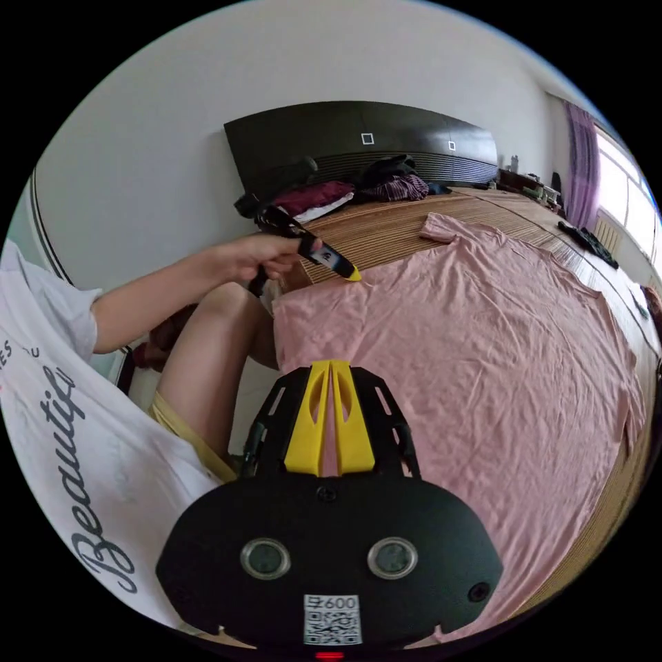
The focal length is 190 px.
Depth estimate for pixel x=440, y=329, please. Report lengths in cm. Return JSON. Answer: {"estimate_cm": 37.5}
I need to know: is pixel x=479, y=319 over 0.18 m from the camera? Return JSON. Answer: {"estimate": true}
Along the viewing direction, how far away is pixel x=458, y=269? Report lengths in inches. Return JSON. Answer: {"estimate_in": 18.9}
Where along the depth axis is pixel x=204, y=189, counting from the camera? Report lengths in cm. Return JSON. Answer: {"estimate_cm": 89.7}
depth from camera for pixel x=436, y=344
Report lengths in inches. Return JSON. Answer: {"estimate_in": 14.1}
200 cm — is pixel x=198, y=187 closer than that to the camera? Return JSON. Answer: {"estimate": true}
